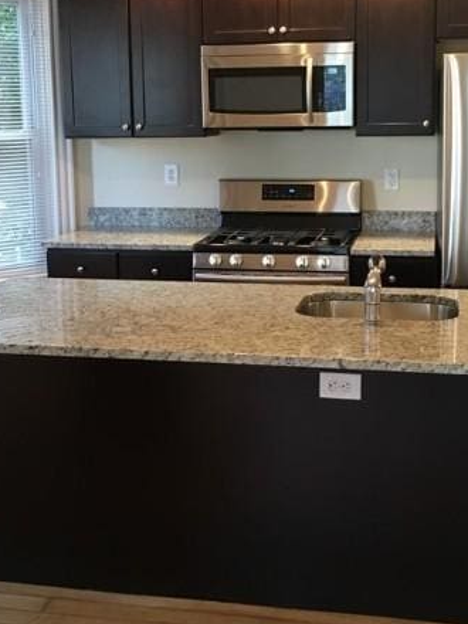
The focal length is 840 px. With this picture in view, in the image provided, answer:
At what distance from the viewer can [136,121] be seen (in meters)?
4.38

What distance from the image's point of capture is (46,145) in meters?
4.66

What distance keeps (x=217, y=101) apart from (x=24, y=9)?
1203mm

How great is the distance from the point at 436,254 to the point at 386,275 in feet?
0.85

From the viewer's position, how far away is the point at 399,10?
13.0 feet

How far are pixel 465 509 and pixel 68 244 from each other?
2.54m

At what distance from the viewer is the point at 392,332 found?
2.44m

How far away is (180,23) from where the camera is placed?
4.19 m

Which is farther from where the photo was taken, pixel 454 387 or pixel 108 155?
pixel 108 155

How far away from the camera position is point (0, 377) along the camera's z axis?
8.88 ft

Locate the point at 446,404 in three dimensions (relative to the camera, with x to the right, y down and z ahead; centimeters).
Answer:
(60, 26, 240)

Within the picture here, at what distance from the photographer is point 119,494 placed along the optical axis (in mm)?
2698

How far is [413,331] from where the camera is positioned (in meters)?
2.45

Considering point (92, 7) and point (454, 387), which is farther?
point (92, 7)

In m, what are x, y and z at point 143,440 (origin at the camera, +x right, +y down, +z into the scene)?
(-0.28, 0.39, 2.64)

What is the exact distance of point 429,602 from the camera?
2548mm

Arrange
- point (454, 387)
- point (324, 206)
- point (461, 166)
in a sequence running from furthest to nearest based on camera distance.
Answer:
1. point (324, 206)
2. point (461, 166)
3. point (454, 387)

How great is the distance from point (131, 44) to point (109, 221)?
41.7 inches

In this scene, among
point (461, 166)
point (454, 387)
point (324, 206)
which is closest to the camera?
point (454, 387)

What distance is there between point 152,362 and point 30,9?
8.94ft

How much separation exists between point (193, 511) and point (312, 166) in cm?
243

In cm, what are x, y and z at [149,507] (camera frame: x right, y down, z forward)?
(-26, 60, 268)

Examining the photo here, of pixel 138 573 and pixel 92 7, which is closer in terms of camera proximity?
pixel 138 573
